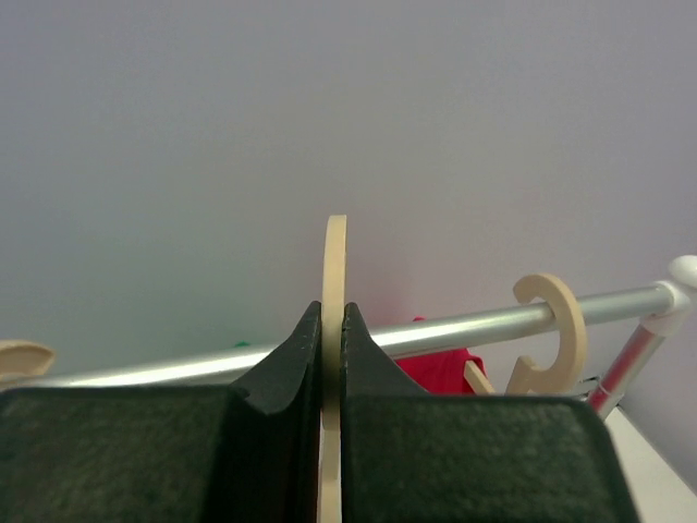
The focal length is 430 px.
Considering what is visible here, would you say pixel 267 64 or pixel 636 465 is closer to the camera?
pixel 267 64

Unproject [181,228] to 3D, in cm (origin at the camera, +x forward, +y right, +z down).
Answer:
(37.0, -15.2, -3.2)

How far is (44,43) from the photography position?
0.27 metres

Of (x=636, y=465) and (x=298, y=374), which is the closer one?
(x=298, y=374)

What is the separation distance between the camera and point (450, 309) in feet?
1.81

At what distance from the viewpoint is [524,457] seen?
34 mm

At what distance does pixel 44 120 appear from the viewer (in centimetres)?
29.0

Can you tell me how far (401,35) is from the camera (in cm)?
33.2

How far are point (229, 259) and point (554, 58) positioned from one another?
35.6 cm

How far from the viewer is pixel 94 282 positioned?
1.230ft

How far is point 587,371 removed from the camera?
787mm

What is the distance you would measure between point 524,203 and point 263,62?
321 mm

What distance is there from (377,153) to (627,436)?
2.202 ft

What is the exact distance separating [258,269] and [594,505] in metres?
0.41

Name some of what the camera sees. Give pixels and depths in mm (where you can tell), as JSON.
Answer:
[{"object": "metal rail", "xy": [457, 327], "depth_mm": 246}, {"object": "wooden hanger", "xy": [334, 251]}]

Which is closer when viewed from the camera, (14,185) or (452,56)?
(14,185)

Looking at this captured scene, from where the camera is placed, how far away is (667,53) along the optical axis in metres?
0.42

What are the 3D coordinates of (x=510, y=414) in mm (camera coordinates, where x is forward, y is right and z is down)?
(36, 13, 13)
